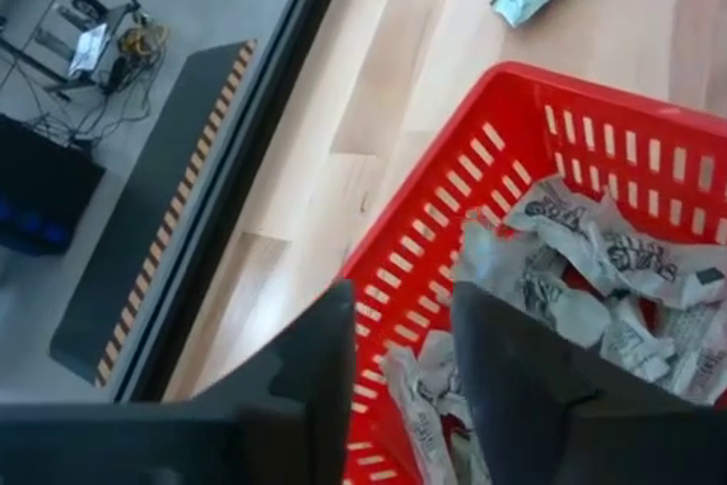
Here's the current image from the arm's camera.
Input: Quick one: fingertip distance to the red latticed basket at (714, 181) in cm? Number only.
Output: 9.3
